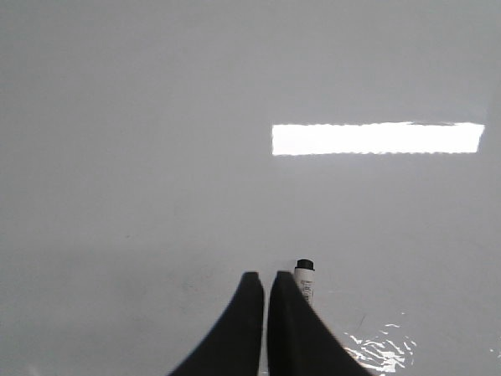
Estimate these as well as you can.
How much further along its pointing direction must the tool tip go to reach the level of the marker at pixel (304, 272)? [inches]
=> around 6.9 inches
which way to nudge the arm for the marker at pixel (304, 272), left or right
=> right
